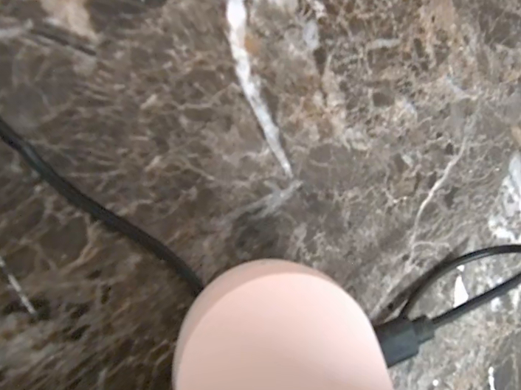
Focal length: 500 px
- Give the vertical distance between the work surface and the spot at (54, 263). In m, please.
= 0.000
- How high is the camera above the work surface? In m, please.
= 0.113
